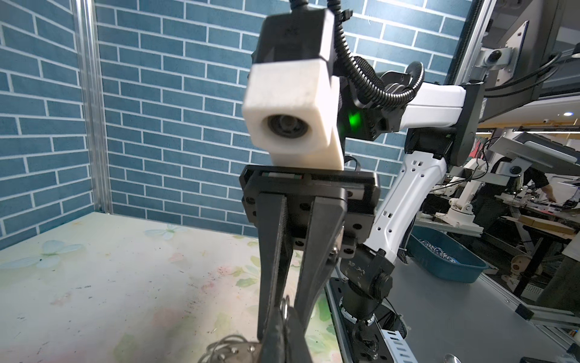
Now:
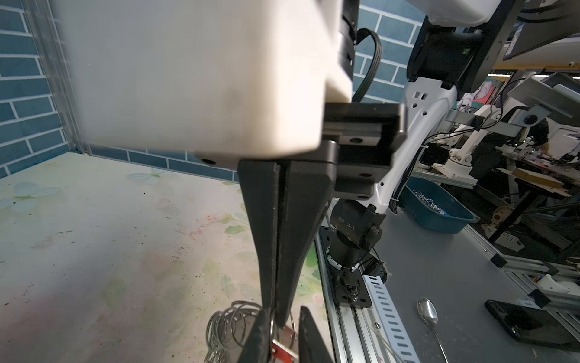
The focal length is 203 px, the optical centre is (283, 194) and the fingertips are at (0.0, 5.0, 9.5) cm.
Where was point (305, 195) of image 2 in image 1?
[323, 218]
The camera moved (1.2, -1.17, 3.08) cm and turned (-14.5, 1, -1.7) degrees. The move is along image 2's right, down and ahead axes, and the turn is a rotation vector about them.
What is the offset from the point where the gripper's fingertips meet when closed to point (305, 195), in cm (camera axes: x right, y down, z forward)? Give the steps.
Same point in image 1: (323, 218)
Lens distortion: small, but non-square pixels can throw off triangulation
Estimated depth ≈ 8.8 cm
Right of the camera = (x − centre x) × depth / focal length = (305 − 283) × 8.8 / 203 = 1.0 cm
Down from the camera = (y − centre y) × depth / focal length = (195 − 194) × 8.8 / 203 = 0.0 cm
From the fingertips = (right, down, depth) − fingertips = (1.0, 0.0, 8.8) − (0.0, 5.0, 9.5) = (1.0, -5.0, -0.7) cm
Is that point where the fingertips would close? no
